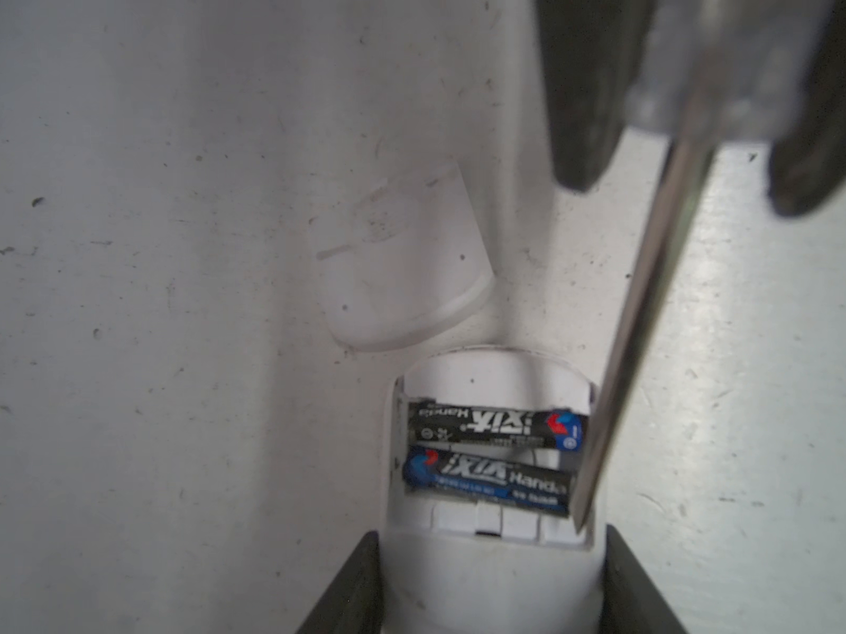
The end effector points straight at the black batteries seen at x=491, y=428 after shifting 0.2in right and 1.4in up.
